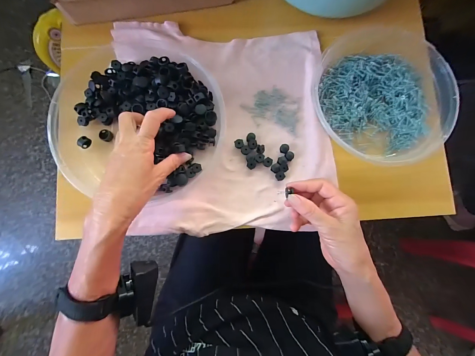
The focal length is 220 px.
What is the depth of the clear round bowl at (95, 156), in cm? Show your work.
Edges: (47, 121), (225, 121)
Physical size ≈ 26.1 cm
Apparent size = 225 − 47 = 178 px
Distance = focal length × physical size ÷ apparent size = 220 × 26.1 ÷ 178 = 32.3 cm
